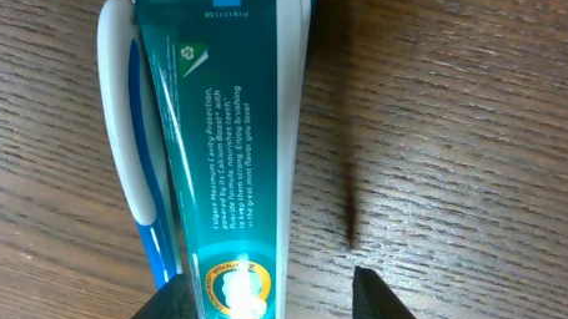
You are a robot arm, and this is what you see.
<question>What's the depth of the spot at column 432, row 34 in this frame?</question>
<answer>~8.0 cm</answer>
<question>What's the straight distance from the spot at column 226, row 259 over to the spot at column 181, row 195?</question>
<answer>~1.8 cm</answer>
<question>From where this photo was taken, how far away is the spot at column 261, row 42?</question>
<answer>~7.0 cm</answer>
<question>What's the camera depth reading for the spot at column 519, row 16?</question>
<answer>~7.8 cm</answer>
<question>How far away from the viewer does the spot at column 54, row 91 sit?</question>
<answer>~9.1 cm</answer>
